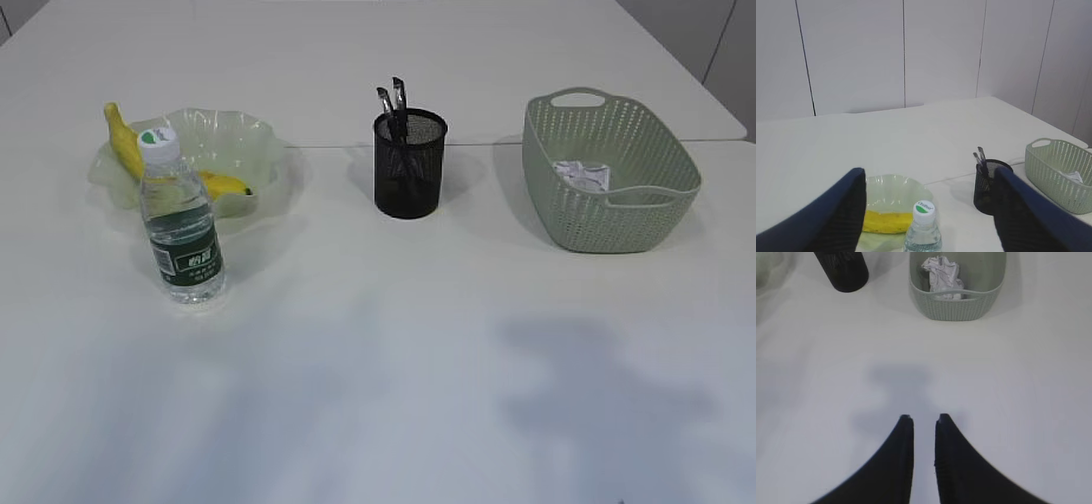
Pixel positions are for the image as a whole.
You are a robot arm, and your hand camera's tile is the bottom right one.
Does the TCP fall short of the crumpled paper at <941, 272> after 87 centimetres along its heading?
Nope
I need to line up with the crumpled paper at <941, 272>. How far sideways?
It comes to 1.6 inches to the right.
